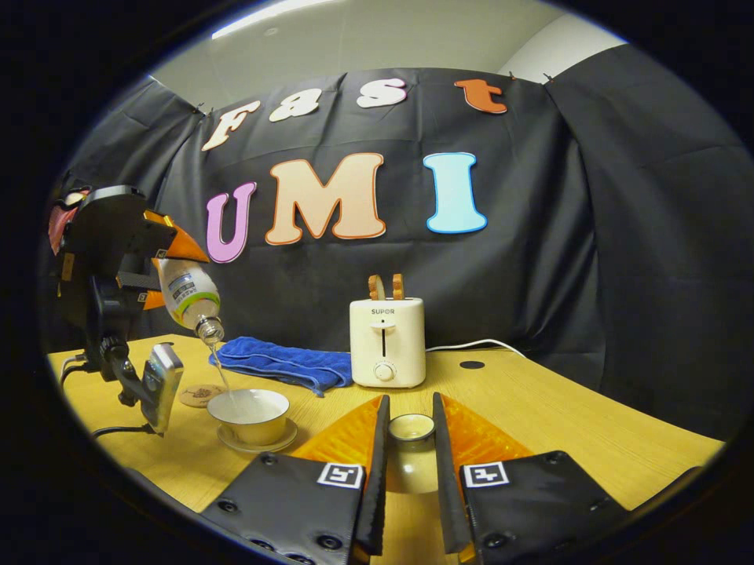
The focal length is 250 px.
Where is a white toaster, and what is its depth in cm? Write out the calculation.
Pixel: (386, 320)
Endpoints: (350, 344), (424, 342)
Size in the image = √((424 - 350)² + (344 - 342)²) = 74 px
Real size ≈ 13.2 cm
Distance from the camera = focal length · real size / size in the image = 250 · 13.2 / 74 = 44.6 cm
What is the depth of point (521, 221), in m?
0.730
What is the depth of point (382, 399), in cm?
14.0
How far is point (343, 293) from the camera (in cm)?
79.1
